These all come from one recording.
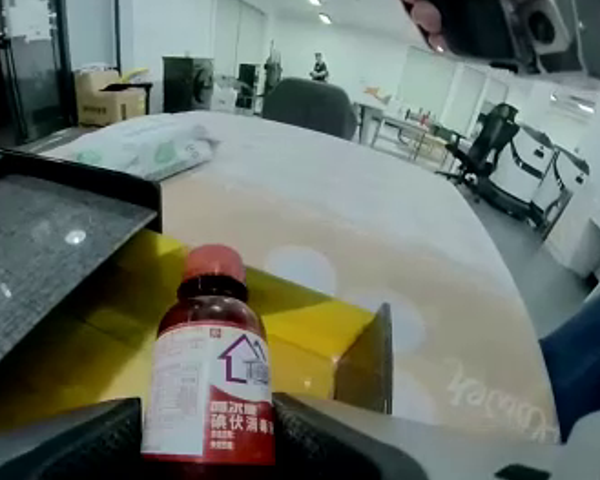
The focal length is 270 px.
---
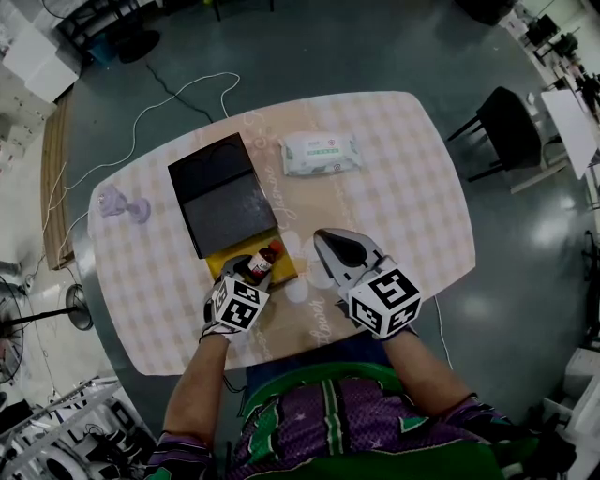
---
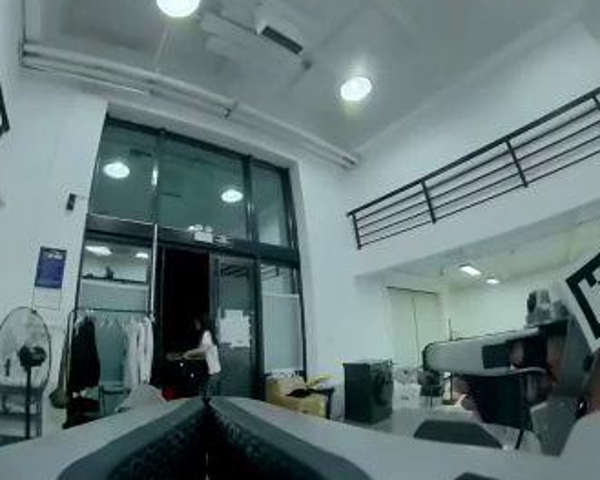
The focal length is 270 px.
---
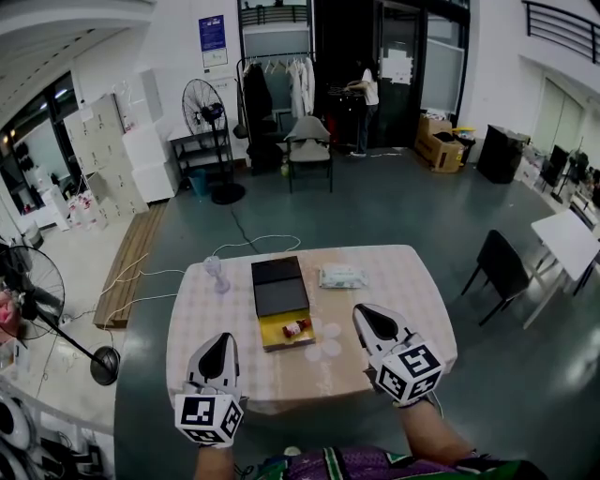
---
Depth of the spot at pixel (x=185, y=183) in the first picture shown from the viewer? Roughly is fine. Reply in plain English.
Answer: The camera sees the spot at pixel (x=185, y=183) in the first picture shown at a depth of 325 millimeters.
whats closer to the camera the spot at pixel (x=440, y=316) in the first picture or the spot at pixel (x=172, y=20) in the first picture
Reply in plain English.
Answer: Checking the spot at pixel (x=440, y=316) in the first picture against the spot at pixel (x=172, y=20) in the first picture, the one with less depth is the spot at pixel (x=440, y=316) in the first picture.
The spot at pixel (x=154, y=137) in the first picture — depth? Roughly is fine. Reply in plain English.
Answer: From where the picture was taken, the spot at pixel (x=154, y=137) in the first picture is about 286 millimeters away.
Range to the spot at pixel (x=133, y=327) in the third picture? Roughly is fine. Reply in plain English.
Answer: The spot at pixel (x=133, y=327) in the third picture lies at roughly 2433 millimeters from the camera.
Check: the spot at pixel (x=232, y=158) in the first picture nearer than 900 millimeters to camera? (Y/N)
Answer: Y.
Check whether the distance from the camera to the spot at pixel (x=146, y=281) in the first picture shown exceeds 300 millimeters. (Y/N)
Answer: N.
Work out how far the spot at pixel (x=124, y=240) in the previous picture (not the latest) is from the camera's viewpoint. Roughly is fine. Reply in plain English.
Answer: The image puts the spot at pixel (x=124, y=240) in the previous picture (not the latest) at a depth of 3085 millimeters.
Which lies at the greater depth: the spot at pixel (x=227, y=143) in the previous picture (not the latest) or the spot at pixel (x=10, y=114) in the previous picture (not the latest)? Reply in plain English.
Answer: For the spot at pixel (x=227, y=143) in the previous picture (not the latest) versus the spot at pixel (x=10, y=114) in the previous picture (not the latest), the deeper object is the spot at pixel (x=227, y=143) in the previous picture (not the latest).
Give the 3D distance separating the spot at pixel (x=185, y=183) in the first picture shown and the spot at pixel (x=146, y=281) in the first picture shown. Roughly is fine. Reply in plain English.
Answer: The spot at pixel (x=146, y=281) in the first picture shown lies at a distance from the spot at pixel (x=185, y=183) in the first picture shown of about 193 millimeters.
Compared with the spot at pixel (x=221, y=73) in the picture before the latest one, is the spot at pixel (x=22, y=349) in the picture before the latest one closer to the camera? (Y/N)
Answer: Y.
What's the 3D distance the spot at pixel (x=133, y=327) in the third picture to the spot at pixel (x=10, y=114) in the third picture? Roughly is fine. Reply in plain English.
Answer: Measured point to point, the spot at pixel (x=133, y=327) in the third picture and the spot at pixel (x=10, y=114) in the third picture are 3284 millimeters apart.
